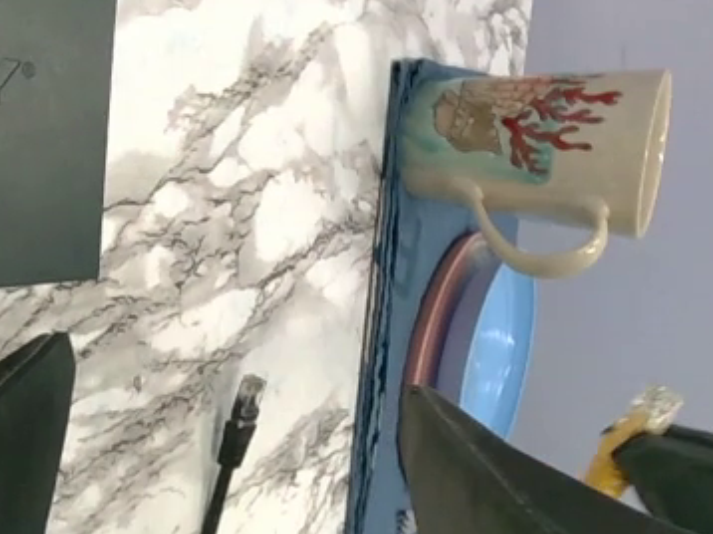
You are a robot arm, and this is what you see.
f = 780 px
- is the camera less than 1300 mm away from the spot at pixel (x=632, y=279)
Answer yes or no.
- Yes
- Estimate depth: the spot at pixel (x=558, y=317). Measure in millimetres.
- 767 mm from the camera.
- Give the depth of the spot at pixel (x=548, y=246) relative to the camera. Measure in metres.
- Somewhere near 0.763 m.
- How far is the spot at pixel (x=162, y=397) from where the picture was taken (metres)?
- Its depth is about 0.310 m.
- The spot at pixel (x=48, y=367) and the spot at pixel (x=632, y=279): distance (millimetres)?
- The distance is about 671 mm.
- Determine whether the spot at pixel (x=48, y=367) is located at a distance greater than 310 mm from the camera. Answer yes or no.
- No
